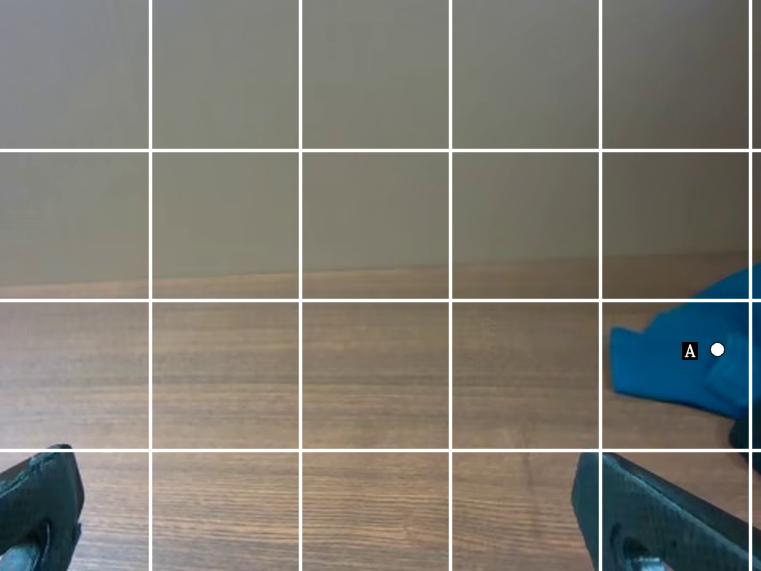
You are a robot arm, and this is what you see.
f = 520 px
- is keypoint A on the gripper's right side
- Yes
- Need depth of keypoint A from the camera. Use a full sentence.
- Measured from the camera, keypoint A is 40.0 cm away.
